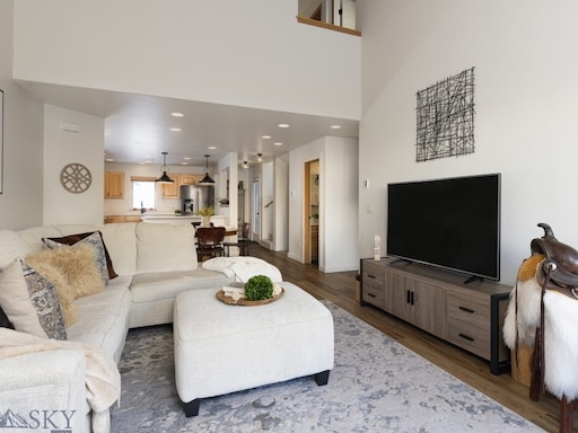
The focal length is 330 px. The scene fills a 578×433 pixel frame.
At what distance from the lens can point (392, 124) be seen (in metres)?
3.96

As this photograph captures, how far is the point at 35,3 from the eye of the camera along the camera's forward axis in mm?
3214

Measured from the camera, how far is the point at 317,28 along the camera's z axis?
435cm

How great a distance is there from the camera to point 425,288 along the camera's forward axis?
286 cm

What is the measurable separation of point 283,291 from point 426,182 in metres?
1.75

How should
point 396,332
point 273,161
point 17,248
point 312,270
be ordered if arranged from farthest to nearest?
point 273,161 > point 312,270 > point 396,332 > point 17,248

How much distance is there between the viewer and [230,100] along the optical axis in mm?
3904

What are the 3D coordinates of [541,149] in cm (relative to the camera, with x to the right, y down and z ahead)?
(190, -51, 239)

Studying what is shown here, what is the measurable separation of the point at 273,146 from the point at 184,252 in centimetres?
355

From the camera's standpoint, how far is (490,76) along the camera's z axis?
9.02 feet

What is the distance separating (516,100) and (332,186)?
329 cm

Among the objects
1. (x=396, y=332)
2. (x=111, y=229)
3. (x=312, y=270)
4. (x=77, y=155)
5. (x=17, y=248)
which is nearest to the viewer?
(x=17, y=248)

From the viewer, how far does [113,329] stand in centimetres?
206

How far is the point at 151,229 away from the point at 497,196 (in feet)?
11.0

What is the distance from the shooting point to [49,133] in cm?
410

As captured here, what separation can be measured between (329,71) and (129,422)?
4.28m

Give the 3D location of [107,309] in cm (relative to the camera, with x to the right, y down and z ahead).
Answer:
(-122, 62, 227)

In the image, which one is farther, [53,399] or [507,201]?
[507,201]

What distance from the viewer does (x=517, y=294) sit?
6.34 feet

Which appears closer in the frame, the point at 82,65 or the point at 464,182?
the point at 464,182

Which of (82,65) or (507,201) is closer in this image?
(507,201)

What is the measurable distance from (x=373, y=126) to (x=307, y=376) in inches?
128

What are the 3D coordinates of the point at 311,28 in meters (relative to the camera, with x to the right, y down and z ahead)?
(0.30, -2.51, 4.31)
